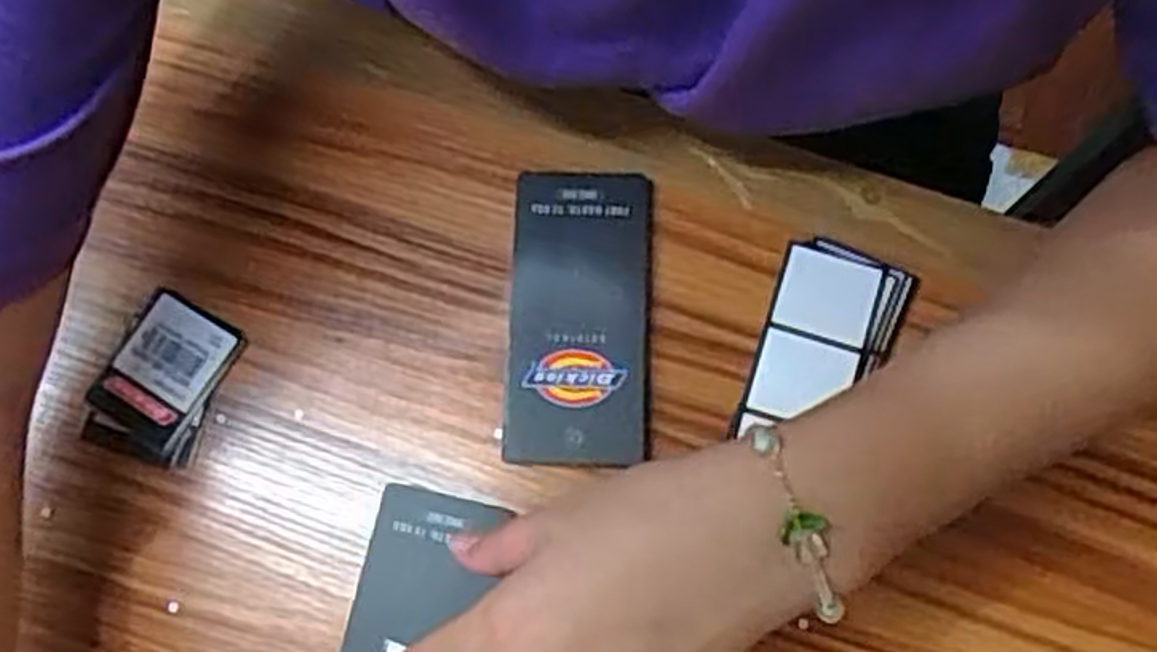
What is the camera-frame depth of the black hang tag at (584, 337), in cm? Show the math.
Edge pixels: (581, 172), (573, 464)
Real size parallel to the image plane ≈ 10.7 cm
Size in pixels = √((581 - 573)² + (464 - 172)²) = 292 px
Focal length ≈ 1090 px
Depth = focal length · real size / size in pixels = 1090 · 10.7 / 292 = 39.9 cm
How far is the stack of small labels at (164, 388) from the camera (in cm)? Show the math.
Edge pixels: (188, 299), (113, 449)
Real size parallel to the image plane ≈ 6.2 cm
Size in pixels = √((188 - 113)² + (449 - 299)²) = 168 px
Depth = focal length · real size / size in pixels = 1090 · 6.2 / 168 = 40.2 cm
